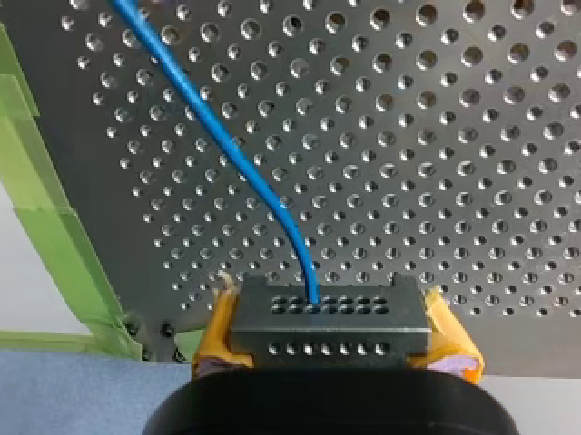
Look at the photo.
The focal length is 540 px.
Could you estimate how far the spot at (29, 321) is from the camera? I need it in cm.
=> about 45 cm
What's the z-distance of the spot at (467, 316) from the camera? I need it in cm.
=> about 35 cm
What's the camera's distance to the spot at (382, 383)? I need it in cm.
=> about 8 cm
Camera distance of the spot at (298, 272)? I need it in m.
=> about 0.36 m
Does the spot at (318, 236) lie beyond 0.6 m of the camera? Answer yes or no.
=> no
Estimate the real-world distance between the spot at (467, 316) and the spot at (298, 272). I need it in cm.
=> about 11 cm
